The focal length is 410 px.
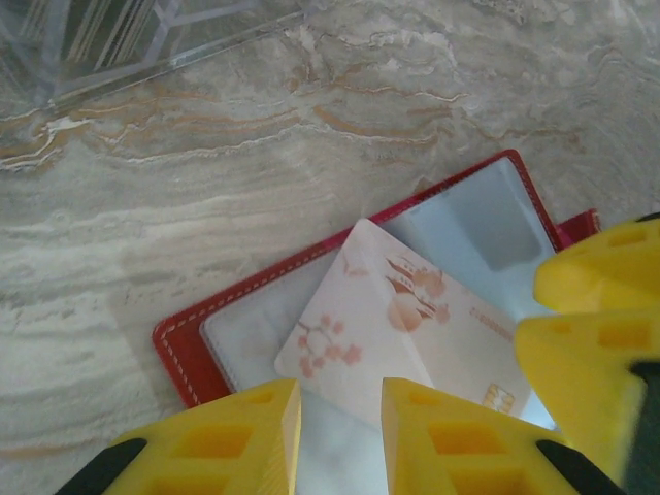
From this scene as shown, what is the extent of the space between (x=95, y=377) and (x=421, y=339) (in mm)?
95

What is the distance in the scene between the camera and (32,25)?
0.103 m

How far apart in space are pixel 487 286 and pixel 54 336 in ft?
0.442

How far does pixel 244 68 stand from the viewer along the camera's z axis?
5.40 inches

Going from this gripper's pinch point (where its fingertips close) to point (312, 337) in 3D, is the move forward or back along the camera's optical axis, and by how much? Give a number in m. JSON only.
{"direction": "forward", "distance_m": 0.028}

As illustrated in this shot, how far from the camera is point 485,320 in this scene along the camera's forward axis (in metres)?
0.139

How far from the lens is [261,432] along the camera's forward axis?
0.215 feet

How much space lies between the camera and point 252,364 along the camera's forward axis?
116 mm

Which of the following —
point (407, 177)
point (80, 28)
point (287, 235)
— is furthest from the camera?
point (407, 177)

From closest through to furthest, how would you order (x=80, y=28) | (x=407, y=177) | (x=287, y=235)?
(x=80, y=28) → (x=287, y=235) → (x=407, y=177)

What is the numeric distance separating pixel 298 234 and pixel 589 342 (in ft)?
0.286

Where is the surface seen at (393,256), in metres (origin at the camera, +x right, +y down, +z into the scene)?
(0.019, 0.003, 0.131)

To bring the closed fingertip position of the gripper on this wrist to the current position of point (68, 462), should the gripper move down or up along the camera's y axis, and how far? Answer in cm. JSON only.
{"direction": "down", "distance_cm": 2.0}

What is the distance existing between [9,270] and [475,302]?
0.454 feet

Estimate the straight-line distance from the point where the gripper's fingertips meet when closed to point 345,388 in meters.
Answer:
0.030

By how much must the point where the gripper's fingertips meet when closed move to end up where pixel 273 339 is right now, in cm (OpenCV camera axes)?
(-1.9, -0.8, 2.7)

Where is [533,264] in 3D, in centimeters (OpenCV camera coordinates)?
(7.7, 0.6, 15.6)

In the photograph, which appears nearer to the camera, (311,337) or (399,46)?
(311,337)

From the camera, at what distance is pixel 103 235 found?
0.114 m

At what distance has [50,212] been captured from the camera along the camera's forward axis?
109 millimetres

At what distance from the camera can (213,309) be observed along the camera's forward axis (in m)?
0.119

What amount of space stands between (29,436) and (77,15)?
0.105m

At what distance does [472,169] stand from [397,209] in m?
0.048

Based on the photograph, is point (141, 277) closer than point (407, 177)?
Yes

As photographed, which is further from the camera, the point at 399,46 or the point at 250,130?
the point at 399,46

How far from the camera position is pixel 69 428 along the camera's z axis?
4.11 inches

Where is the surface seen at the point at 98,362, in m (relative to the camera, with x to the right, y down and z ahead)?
(-0.064, 0.031, 0.109)
